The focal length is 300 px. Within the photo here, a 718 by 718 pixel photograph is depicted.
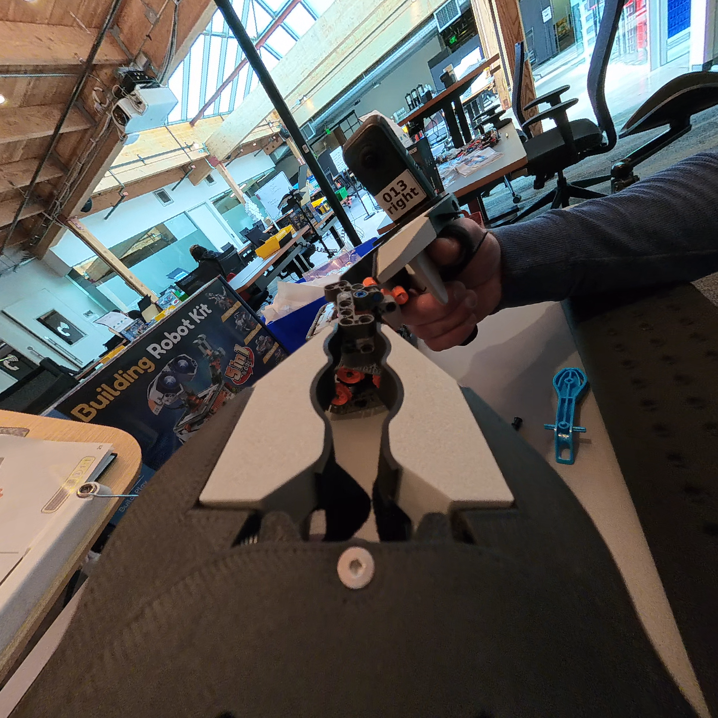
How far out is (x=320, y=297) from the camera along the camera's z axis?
1.827 ft

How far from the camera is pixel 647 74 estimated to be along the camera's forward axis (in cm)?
323.9

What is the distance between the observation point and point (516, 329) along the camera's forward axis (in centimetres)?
37.4

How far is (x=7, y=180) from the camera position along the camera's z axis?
4091 mm

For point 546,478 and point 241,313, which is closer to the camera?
point 546,478

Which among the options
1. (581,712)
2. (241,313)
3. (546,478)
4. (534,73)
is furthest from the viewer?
(534,73)

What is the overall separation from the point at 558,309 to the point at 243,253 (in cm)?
468.5

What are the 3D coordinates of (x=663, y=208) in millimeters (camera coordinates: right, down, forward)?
(255, -126, 252)

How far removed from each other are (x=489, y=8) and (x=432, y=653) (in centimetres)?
596.6

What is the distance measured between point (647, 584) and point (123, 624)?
248 mm

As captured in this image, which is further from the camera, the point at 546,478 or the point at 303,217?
the point at 303,217

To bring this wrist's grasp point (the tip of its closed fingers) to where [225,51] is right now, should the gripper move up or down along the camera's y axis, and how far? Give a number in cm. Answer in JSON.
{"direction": "up", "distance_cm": 483.0}

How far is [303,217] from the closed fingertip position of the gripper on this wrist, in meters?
3.38

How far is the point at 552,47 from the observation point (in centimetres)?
431.3

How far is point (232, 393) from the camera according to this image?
1.436ft

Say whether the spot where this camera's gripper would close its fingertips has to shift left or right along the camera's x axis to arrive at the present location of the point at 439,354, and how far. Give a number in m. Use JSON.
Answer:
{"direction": "right", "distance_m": 0.111}

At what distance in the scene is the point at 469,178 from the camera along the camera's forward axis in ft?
4.99

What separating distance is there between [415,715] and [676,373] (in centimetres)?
29.7

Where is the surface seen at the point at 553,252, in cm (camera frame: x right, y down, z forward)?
(17.4, -9.5, 26.9)

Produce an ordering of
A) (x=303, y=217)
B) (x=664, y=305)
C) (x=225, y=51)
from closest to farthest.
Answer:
(x=664, y=305), (x=303, y=217), (x=225, y=51)

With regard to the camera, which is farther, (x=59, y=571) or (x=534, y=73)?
(x=534, y=73)

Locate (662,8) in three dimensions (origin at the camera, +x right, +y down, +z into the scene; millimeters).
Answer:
(3038, -3506, 3016)

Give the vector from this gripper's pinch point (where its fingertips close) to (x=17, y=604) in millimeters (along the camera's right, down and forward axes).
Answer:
(-193, 154, 19)

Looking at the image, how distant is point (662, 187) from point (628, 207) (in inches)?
1.27

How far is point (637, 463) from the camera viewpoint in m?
0.20

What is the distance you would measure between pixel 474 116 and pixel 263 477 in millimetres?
5450

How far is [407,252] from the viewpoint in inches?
6.83
